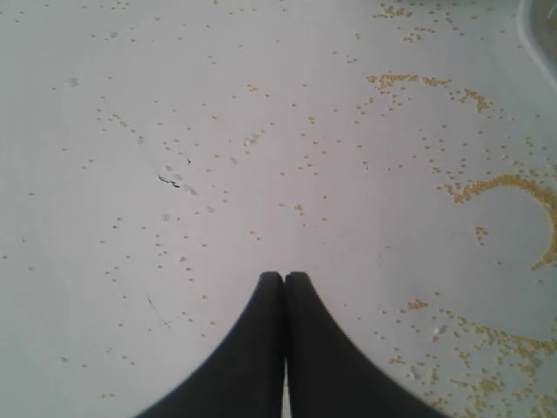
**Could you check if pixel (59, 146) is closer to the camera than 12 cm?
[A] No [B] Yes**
[A]

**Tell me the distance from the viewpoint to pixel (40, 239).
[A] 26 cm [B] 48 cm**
[A]

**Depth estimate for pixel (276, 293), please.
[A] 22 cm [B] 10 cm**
[B]

